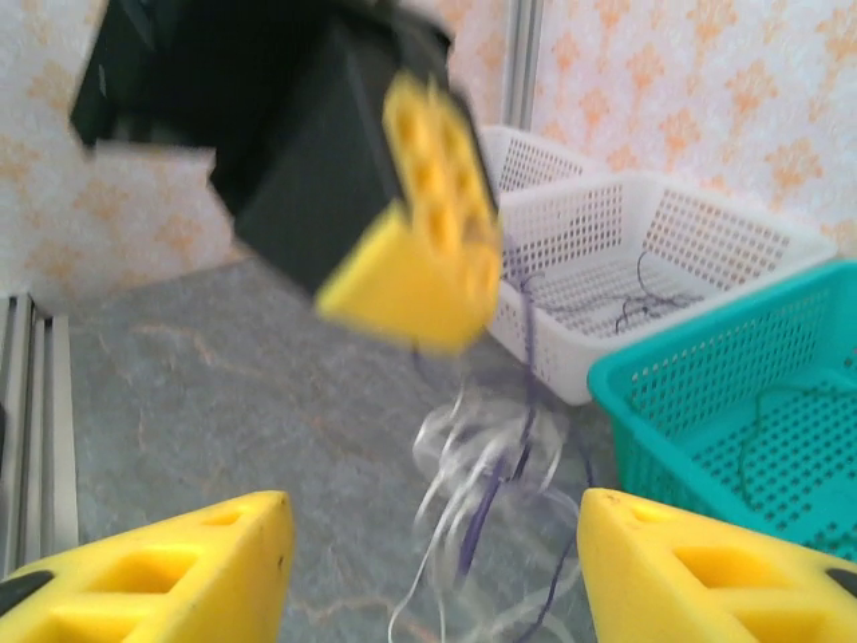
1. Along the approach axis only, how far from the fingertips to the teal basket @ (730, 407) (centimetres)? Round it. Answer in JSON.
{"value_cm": 30}
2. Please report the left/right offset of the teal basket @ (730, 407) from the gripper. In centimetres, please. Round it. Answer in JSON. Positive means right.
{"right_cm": 26}
